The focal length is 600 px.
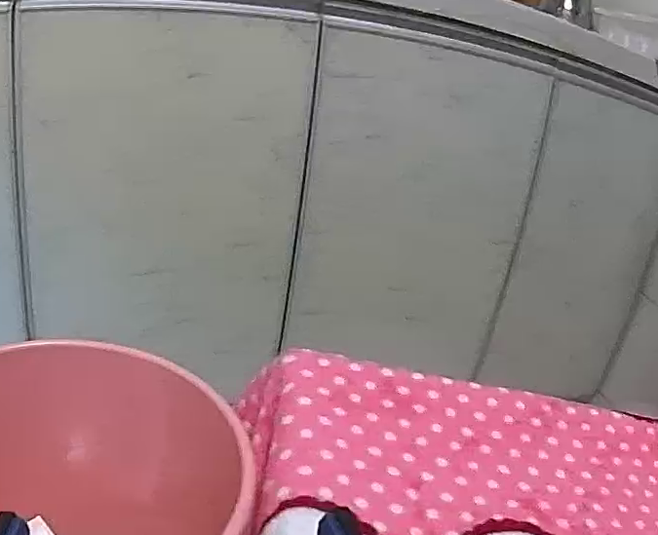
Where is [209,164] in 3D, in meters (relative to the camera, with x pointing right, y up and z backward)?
(-0.158, 0.143, -0.804)

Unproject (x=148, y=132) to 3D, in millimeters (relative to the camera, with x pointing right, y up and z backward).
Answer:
(-229, 184, -758)

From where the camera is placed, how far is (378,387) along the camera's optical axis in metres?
0.386

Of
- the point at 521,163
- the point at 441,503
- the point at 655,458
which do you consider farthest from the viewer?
the point at 521,163

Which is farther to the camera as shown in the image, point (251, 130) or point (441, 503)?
point (251, 130)

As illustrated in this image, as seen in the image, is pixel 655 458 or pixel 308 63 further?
pixel 308 63

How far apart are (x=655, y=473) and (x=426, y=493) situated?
197 millimetres

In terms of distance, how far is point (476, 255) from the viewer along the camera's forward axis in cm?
100.1

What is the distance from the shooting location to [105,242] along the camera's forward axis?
80.5 cm

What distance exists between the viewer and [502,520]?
12.19 inches

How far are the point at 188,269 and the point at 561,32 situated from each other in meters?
0.700

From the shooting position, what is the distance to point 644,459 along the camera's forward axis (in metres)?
0.382

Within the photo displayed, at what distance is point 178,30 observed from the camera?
2.346 ft

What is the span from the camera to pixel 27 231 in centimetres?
75.9

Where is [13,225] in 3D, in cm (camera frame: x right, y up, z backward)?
(-42.7, 6.9, -74.8)

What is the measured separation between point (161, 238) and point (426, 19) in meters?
0.495

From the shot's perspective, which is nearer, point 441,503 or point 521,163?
point 441,503

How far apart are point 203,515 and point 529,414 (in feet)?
0.755

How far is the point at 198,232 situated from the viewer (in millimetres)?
842

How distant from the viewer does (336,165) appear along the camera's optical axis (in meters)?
0.860

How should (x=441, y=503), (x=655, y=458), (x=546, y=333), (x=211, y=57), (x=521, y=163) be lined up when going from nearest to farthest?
(x=441, y=503)
(x=655, y=458)
(x=211, y=57)
(x=521, y=163)
(x=546, y=333)

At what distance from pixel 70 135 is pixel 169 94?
140mm

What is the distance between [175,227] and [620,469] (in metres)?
0.650
